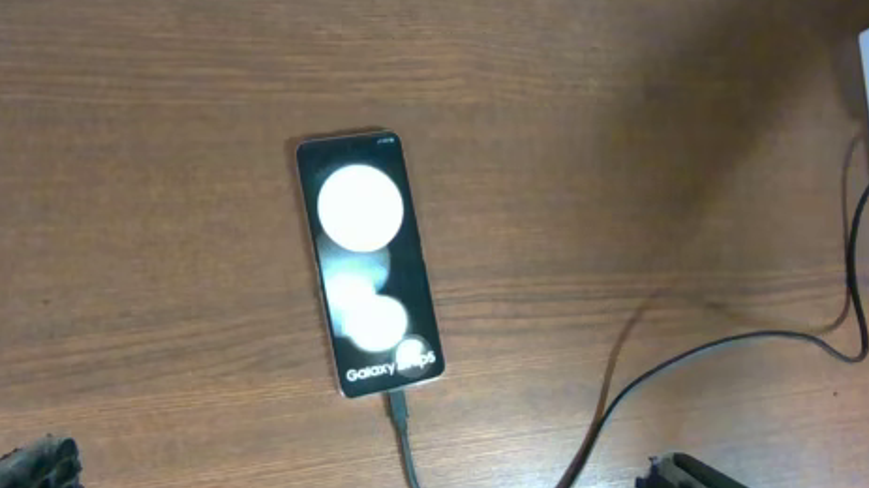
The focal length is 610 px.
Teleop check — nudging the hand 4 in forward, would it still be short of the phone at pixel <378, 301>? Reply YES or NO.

YES

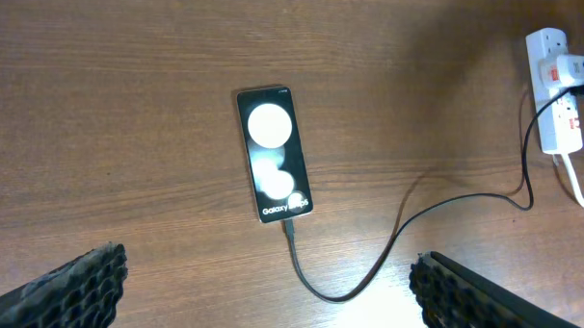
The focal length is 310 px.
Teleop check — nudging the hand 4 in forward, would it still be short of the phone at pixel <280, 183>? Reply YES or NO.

YES

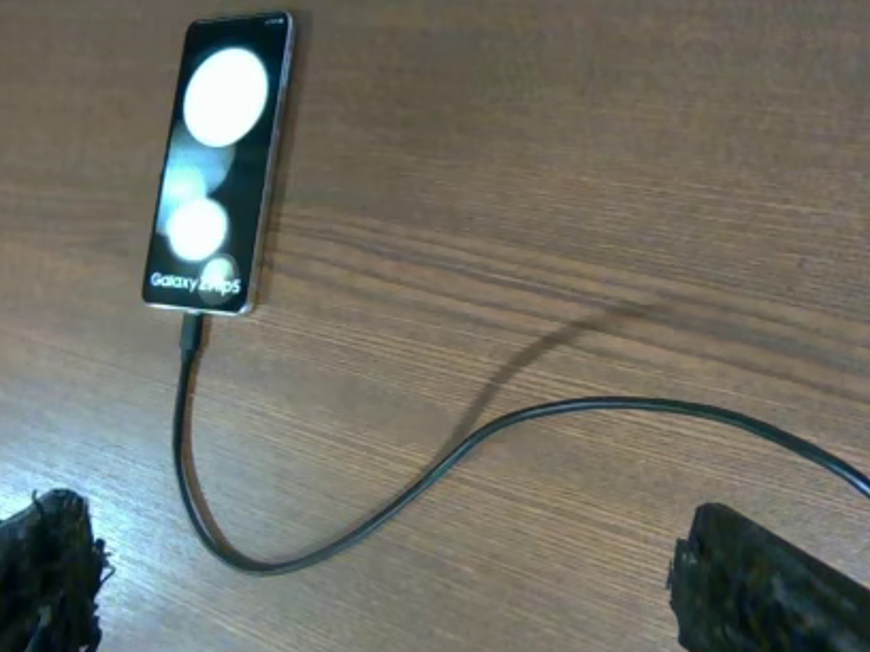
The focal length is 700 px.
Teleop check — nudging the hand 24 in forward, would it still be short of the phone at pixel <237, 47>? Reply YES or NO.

NO

